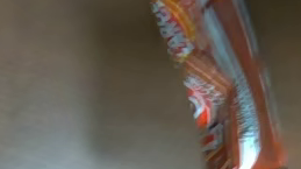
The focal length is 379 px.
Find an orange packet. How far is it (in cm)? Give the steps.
Position in the image: (213, 63)
Opposite edges: (171, 55), (252, 33)
Span in pixels = sqrt((252 - 171)^2 + (55 - 33)^2) = 84 px
Real span: about 4.3 cm
Depth = focal length * real span / span in pixels = 379 * 4.3 / 84 = 19.4 cm
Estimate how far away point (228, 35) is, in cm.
18.3
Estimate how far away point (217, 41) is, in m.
0.181
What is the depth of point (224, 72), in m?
0.180
